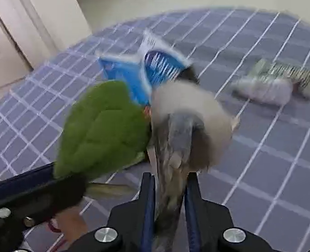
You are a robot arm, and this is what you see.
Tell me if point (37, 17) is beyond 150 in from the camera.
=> No.
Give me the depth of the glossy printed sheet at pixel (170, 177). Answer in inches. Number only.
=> 4.5
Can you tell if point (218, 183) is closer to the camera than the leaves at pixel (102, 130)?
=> No.
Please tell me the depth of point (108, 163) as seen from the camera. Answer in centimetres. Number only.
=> 18.6
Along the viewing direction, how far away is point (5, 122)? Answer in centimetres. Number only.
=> 44.4
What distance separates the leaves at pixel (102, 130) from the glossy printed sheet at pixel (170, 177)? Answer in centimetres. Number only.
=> 8.2
